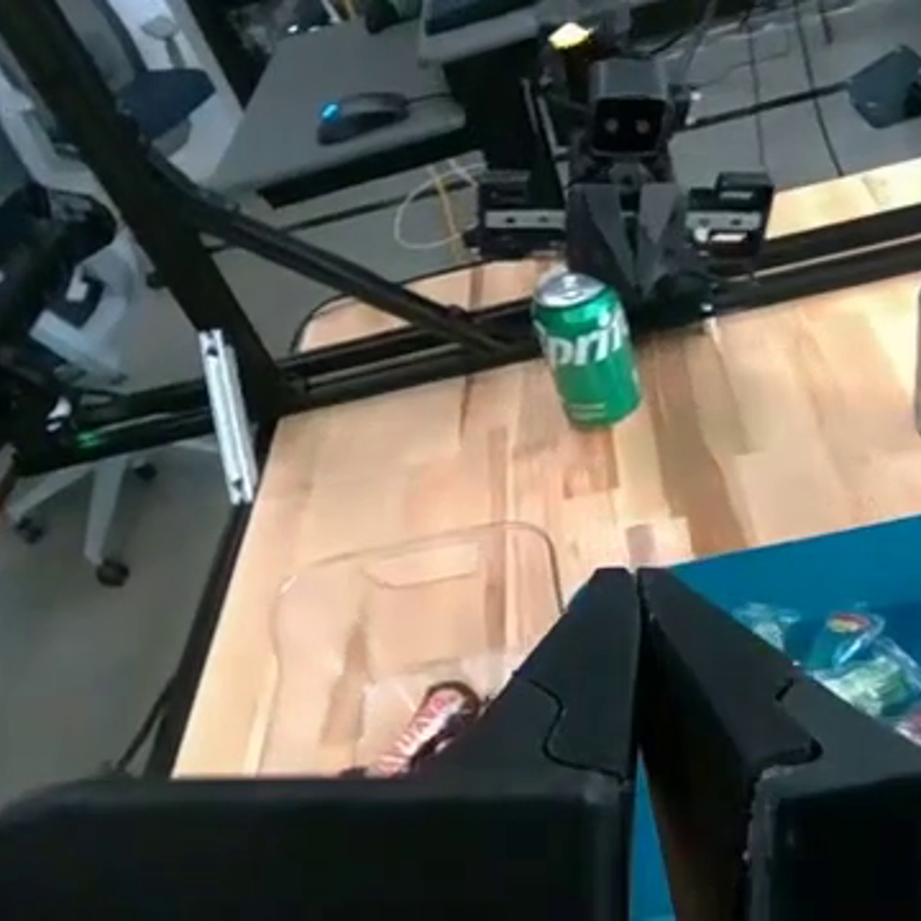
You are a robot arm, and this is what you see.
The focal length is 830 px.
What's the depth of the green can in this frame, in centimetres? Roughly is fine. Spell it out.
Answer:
fifty-nine centimetres
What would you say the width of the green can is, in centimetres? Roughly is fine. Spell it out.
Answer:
six centimetres
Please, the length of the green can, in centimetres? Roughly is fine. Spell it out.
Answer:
twelve centimetres
